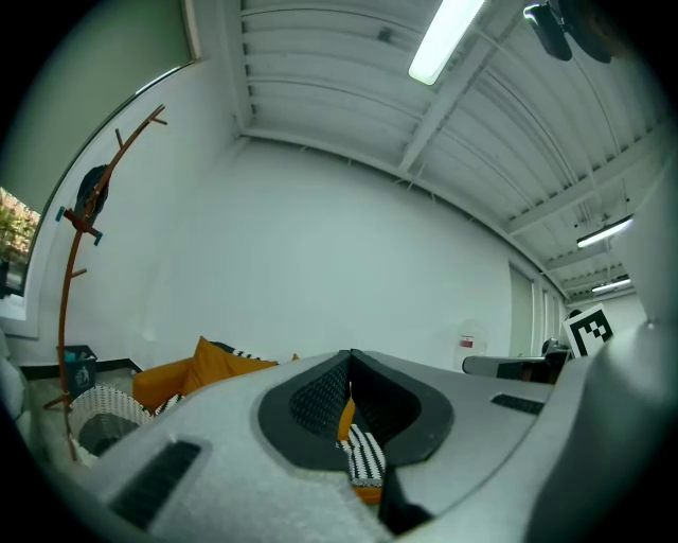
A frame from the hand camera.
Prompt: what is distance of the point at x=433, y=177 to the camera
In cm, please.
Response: It's roughly 161.4 centimetres from the lens.

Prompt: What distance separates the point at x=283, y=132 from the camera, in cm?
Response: Roughly 137.5 centimetres from the viewpoint.

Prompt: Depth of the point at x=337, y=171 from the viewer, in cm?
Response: The depth is 158.7 centimetres.

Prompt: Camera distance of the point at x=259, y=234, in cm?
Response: Maybe 124.6 centimetres.

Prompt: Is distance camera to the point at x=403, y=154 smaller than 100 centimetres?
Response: No

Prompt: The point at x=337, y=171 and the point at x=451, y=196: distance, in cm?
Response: Approximately 139.0 centimetres.

